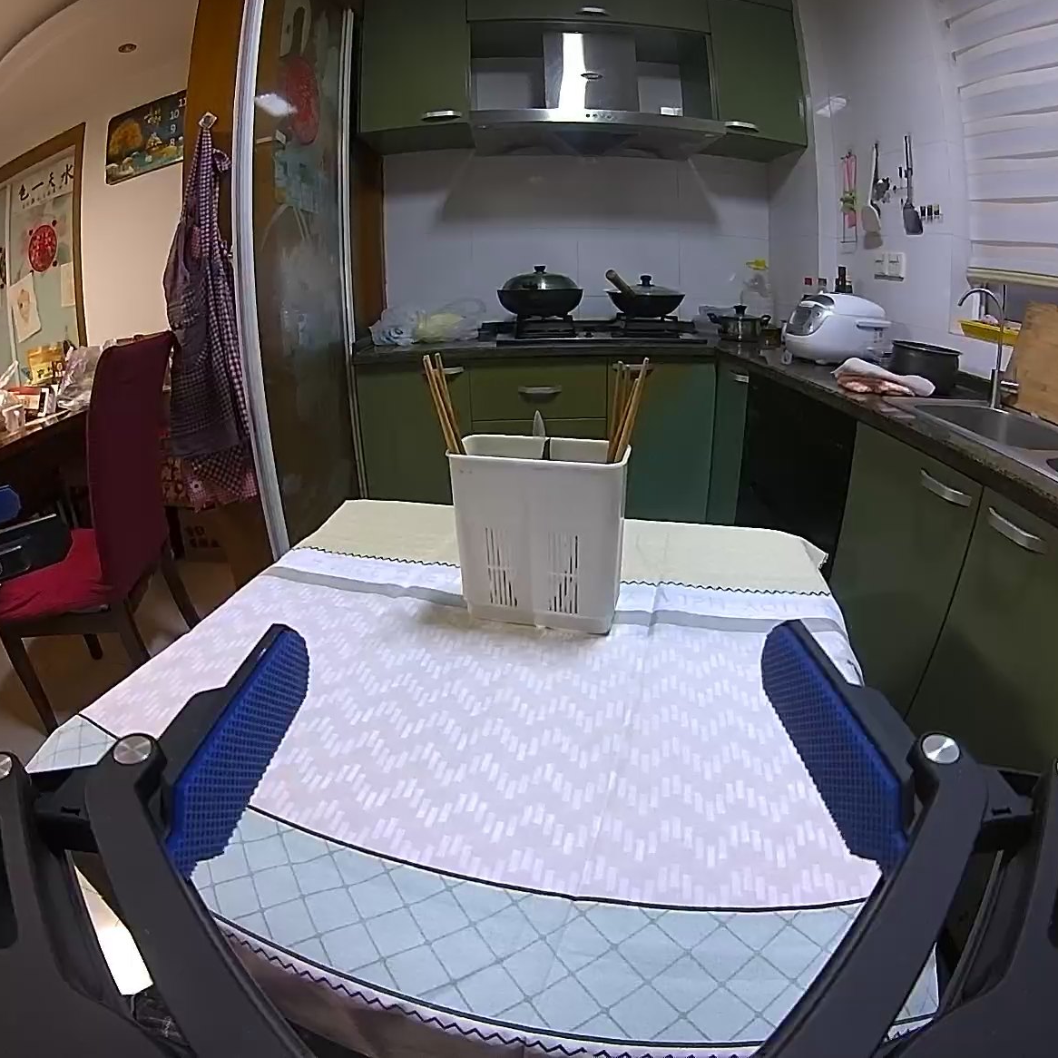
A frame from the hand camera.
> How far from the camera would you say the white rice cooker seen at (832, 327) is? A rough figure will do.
Approximately 141 cm.
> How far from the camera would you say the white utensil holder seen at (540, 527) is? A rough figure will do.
Approximately 45 cm.
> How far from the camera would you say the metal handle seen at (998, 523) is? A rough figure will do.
Approximately 61 cm.
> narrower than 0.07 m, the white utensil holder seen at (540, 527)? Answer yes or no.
No.
